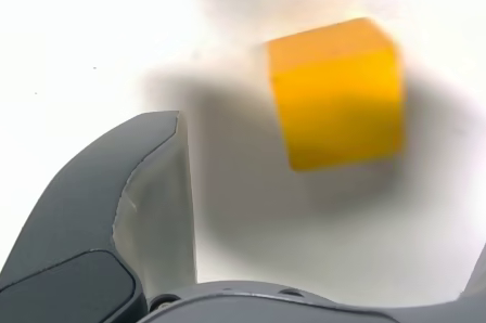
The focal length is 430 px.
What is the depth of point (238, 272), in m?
0.24
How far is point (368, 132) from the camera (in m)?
0.14
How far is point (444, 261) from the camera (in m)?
0.22
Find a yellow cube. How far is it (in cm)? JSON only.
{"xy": [334, 75], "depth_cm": 13.7}
